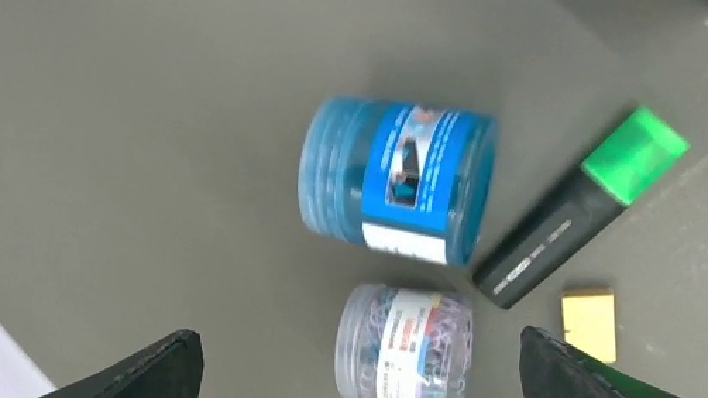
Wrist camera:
Length of the green marker? No need to be exact. 4 in
How wide is the green marker where the fingers would close on it? No need to be exact. 1 in
